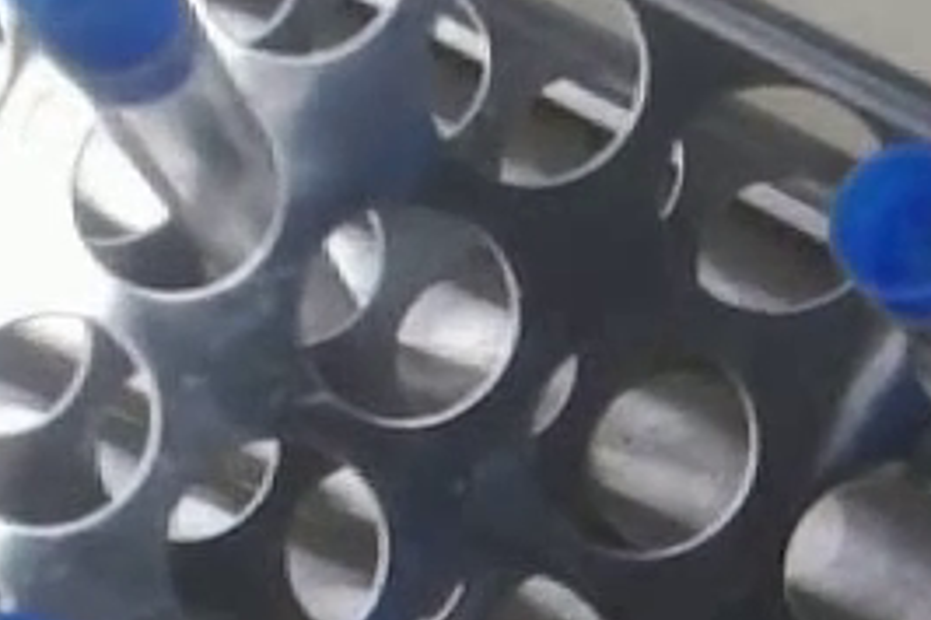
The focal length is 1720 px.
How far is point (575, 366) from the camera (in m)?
0.160
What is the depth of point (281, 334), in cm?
16.4
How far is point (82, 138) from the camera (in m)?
0.168
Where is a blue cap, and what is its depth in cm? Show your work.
Location: (925, 225)
Endpoints: (922, 145), (922, 324)
Size in the image = 324 − 145 = 179 px
Physical size ≈ 1.4 cm
Depth = focal length × physical size ÷ size in the image = 1720 × 1.4 ÷ 179 = 13.5 cm
